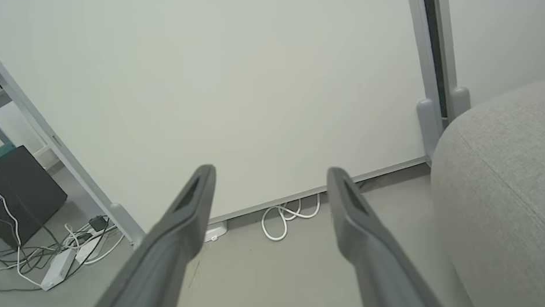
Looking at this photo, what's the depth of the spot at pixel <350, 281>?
It's 63.3 centimeters away.
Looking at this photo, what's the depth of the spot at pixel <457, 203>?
It's 35.9 centimeters away.
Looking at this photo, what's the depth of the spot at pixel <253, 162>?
It's 81.0 centimeters away.
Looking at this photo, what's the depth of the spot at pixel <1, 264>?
It's 150.4 centimeters away.
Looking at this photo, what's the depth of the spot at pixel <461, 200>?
It's 34.9 centimeters away.
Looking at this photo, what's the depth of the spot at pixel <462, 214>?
It's 34.9 centimeters away.
